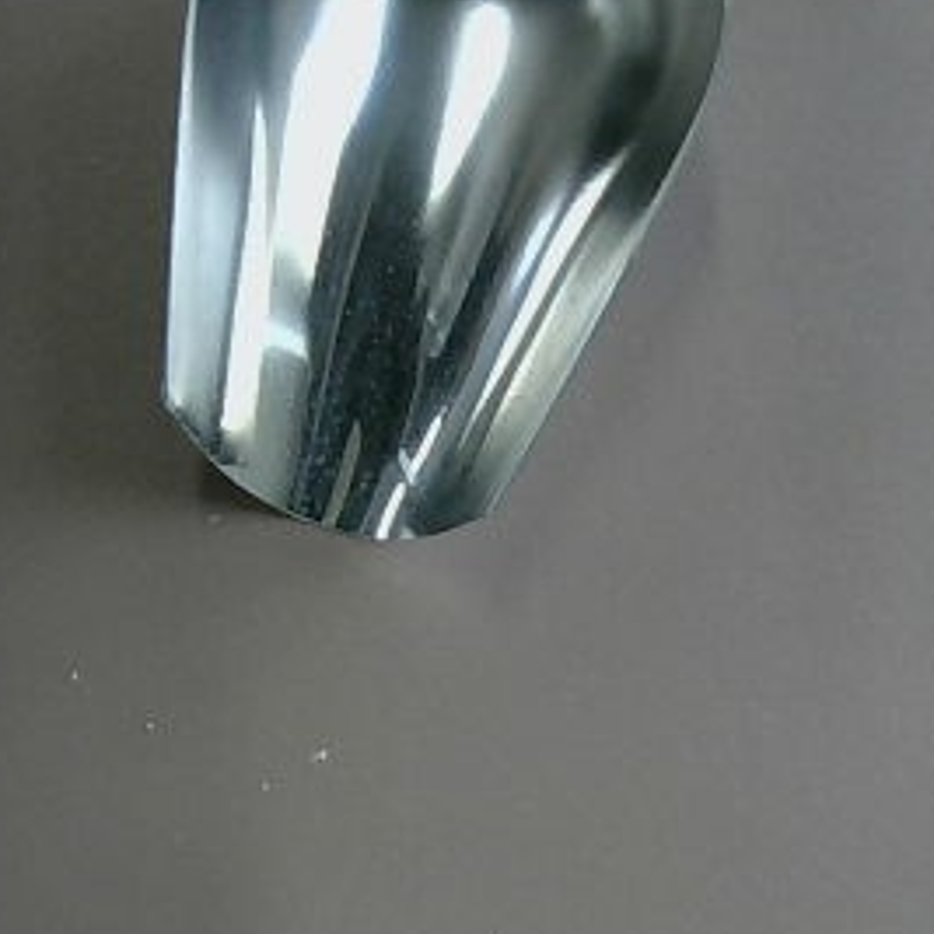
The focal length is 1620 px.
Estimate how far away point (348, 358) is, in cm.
31.6
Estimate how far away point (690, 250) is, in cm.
33.6
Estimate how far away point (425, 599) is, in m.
0.336
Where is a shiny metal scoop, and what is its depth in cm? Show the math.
Position in the image: (435, 173)
Edges: (172, 171), (661, 197)
Apparent size = √((661 − 172)² + (197 − 171)²) = 490 px
True size ≈ 9.2 cm
Distance = focal length × true size ÷ apparent size = 1620 × 9.2 ÷ 490 = 30.4 cm
